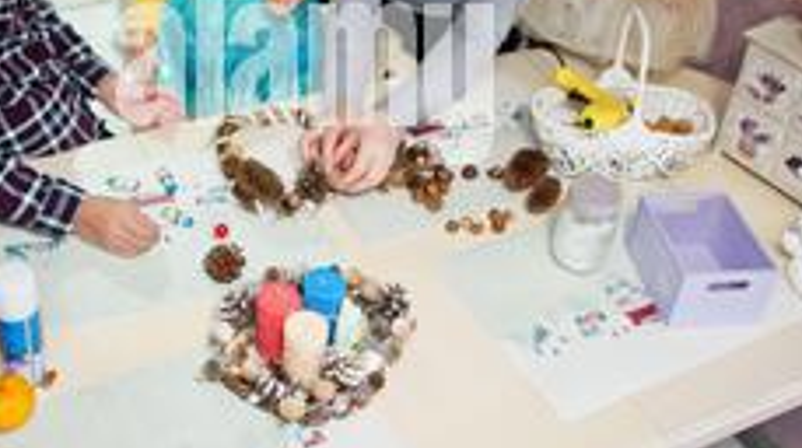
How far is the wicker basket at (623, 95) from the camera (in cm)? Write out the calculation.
Opposite edges: (564, 174), (689, 89)
Real size ≈ 22.3 cm
Size in the image = √((689 − 564)² + (174 − 89)²) = 151 px
Focal length ≈ 1110 px
Depth = focal length × real size / size in the image = 1110 × 22.3 / 151 = 163.9 cm
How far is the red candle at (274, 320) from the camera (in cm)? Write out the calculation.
Opposite edges: (275, 278), (275, 364)
Real size ≈ 9.9 cm
Size in the image = 364 − 278 = 86 px
Depth = focal length × real size / size in the image = 1110 × 9.9 / 86 = 127.8 cm
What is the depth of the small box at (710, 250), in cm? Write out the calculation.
Opposite edges: (629, 258), (773, 259)
Real size ≈ 18.7 cm
Size in the image = √((773 − 629)² + (259 − 258)²) = 144 px
Depth = focal length × real size / size in the image = 1110 × 18.7 / 144 = 144.1 cm
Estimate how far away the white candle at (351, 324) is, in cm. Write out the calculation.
Opposite edges: (351, 300), (336, 348)
Real size ≈ 6.0 cm
Size in the image = √((351 − 336)² + (348 − 300)²) = 50 px
Depth = focal length × real size / size in the image = 1110 × 6.0 / 50 = 133.2 cm
